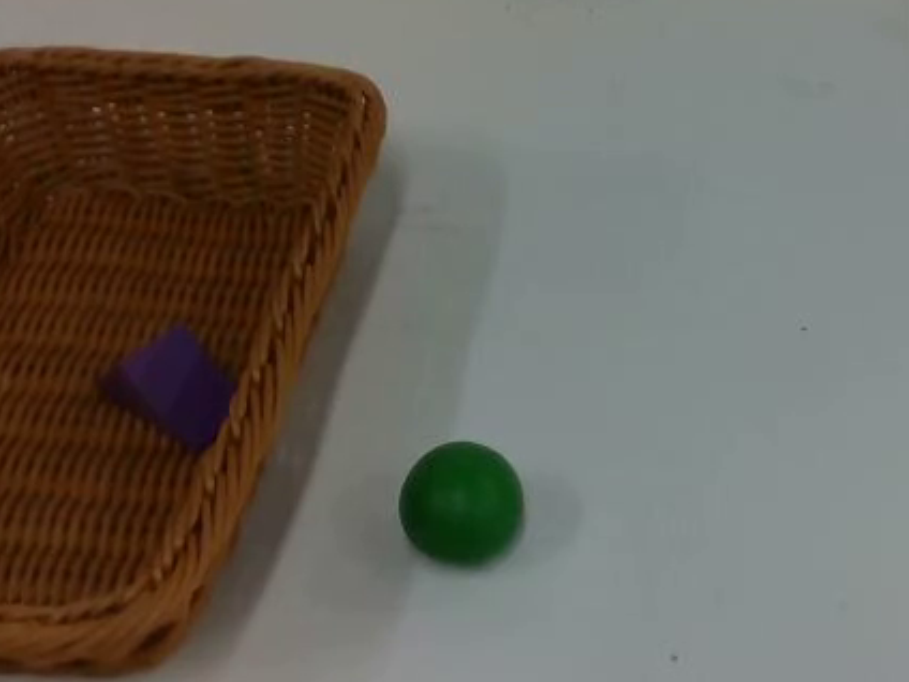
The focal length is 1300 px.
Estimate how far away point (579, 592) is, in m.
0.459
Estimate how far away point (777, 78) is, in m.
0.676
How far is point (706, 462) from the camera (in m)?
0.499
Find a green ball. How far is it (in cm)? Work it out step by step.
Position in the image: (464, 500)
Opposite edges: (399, 505), (524, 505)
Size in pixels = 524 − 399 = 125 px
True size ≈ 4.3 cm
Distance from the camera = focal length × true size / size in pixels = 1300 × 4.3 / 125 = 44.7 cm
